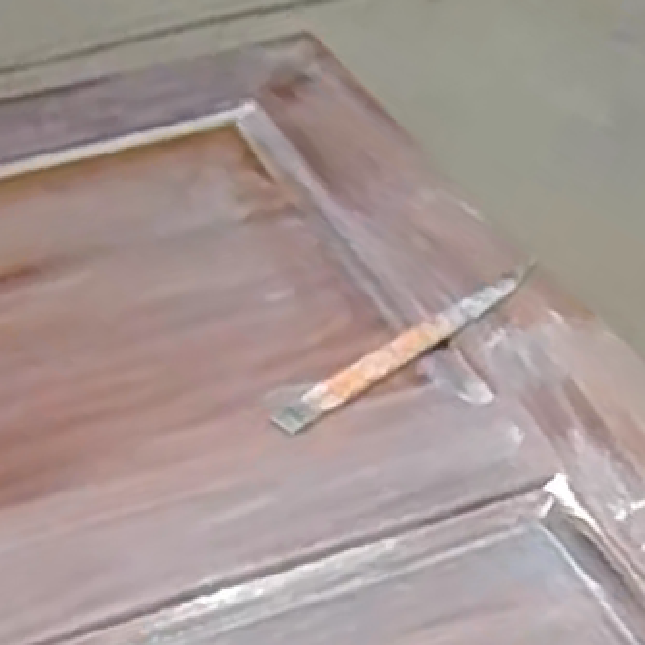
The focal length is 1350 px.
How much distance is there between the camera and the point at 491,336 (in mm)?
700

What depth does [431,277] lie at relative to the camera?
2.484 feet

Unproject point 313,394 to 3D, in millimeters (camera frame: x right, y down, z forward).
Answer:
(-4, 36, 664)

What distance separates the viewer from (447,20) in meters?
1.764

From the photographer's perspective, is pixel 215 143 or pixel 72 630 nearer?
pixel 72 630

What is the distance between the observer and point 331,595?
0.571 meters

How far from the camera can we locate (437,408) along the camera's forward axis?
658 mm

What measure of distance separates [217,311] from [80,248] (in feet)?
0.344

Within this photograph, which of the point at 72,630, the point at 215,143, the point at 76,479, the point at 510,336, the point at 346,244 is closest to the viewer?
the point at 72,630

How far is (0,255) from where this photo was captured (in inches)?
30.32

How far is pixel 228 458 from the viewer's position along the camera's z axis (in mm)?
632

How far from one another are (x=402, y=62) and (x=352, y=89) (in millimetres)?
745

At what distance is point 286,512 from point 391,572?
0.057m

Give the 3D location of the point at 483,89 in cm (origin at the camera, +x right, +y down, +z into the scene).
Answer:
(18.7, -27.1, 159.5)

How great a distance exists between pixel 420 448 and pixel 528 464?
0.164 feet

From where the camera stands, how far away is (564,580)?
57.3 cm

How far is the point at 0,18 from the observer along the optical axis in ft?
5.850

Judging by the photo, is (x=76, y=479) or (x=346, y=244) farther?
(x=346, y=244)

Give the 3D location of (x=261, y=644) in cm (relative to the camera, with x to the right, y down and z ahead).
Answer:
(-2.5, 13.2, 55.0)

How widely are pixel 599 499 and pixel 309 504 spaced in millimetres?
129

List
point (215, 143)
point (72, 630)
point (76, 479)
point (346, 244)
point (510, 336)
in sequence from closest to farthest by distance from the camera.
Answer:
point (72, 630) < point (76, 479) < point (510, 336) < point (346, 244) < point (215, 143)

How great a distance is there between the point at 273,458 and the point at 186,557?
2.77 inches

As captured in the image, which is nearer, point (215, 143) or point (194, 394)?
point (194, 394)
